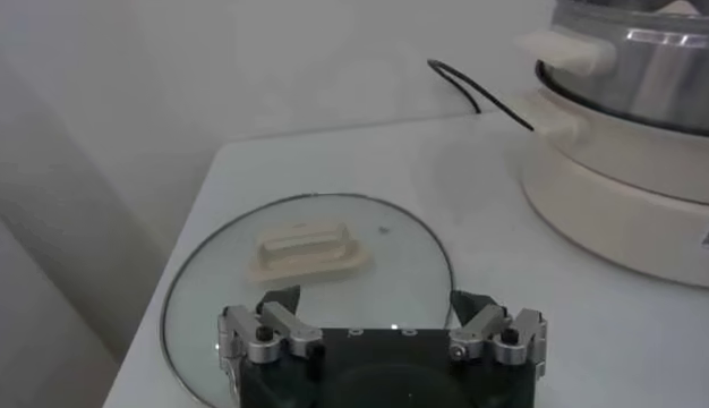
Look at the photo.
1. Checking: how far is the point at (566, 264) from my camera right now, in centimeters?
approx. 36.6 cm
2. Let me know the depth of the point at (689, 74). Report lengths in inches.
approx. 10.1 in
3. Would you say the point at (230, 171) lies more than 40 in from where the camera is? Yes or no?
no
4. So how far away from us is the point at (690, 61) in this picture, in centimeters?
approx. 25.3 cm
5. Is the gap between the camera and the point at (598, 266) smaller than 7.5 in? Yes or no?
no
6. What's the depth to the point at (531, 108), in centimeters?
approx. 36.0 cm
